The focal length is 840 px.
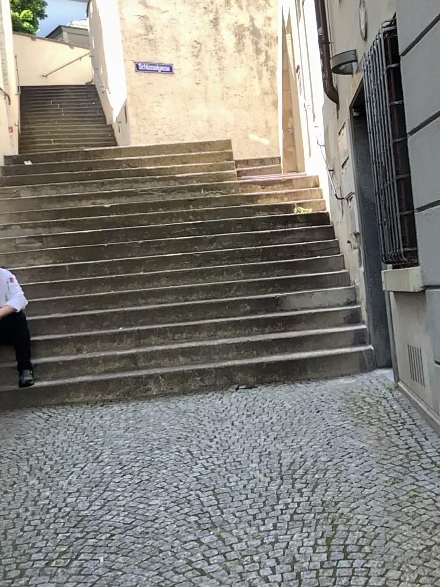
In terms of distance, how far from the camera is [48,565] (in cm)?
329

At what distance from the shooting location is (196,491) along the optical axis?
4.00 meters

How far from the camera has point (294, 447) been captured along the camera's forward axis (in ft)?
15.0

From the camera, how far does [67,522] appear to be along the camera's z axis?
12.3 ft

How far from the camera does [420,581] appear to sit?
2.74 meters

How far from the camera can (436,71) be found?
3.80 meters

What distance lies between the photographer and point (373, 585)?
2.76 meters
